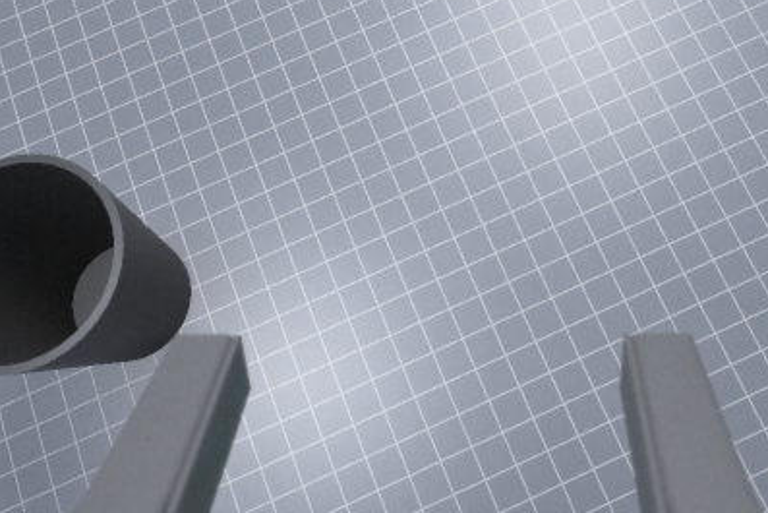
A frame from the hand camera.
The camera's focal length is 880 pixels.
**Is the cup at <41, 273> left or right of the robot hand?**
left

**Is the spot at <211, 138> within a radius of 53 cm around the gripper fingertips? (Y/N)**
Y

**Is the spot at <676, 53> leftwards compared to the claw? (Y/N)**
N

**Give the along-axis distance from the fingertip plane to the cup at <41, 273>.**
6.9 in

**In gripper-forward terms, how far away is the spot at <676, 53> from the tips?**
9.9 in

